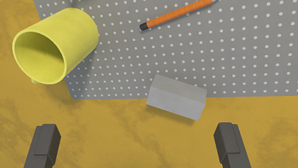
Would you say pixel (24, 23) sits under 30 in away from the camera?
=> yep
Let me know the depth of the mug at (46, 55). In inches, please. Tell me briefly.
=> Estimated at 14.9 in.
In this picture, how far from the camera is pixel (230, 40)? In inches, please. Tell me briefly.
=> Maybe 13.8 in.
Nearer to camera: the block at (177, 97), or pixel (289, 17)? Tell me briefly.
=> Closer: pixel (289, 17)
Which is closer: pixel (281, 38), pixel (9, 111)? Tell me briefly.
=> Pixel (281, 38) is nearer the lens.
From this vantage point, how far off is pixel (290, 160)? In inches, please. Tell me briefly.
=> Estimated at 17.0 in.
From this vantage point, how far off is the pen at (180, 11)? In inches, please. Tell me briefly.
=> That's 13.2 in.
